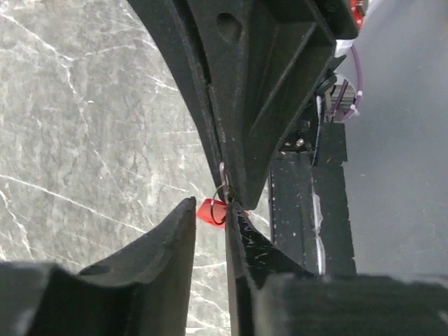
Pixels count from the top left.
Find the distance between the tag at (211, 210) and the camera. Give it in centimetres. -> 16.7 centimeters
hand lined up w/ the tag at (211, 210) to within 3 centimeters? (yes/no) -> yes
